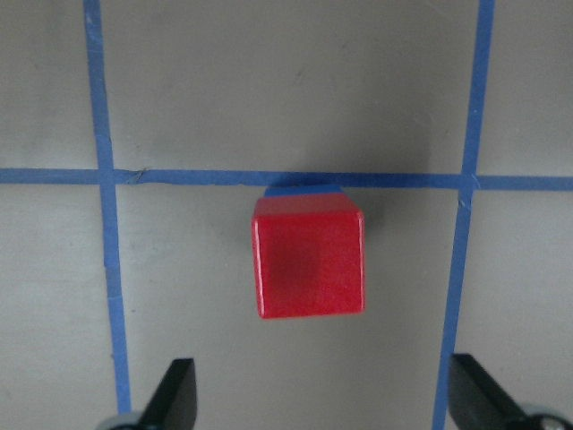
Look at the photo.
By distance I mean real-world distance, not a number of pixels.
### If I drew a straight line from the spot at pixel column 201, row 288 to the spot at pixel column 171, row 399, how long would it be?
17.1 cm

### If I drew a straight line from the spot at pixel column 260, row 233 to the spot at pixel column 516, row 328, how long would it be?
22.4 cm

### If I drew a straight line from the spot at pixel column 38, row 356 to the spot at pixel column 388, row 391, how long would it be?
25.4 cm

### Find the distance between the spot at pixel column 164, row 391 and the camera.
12.2 cm

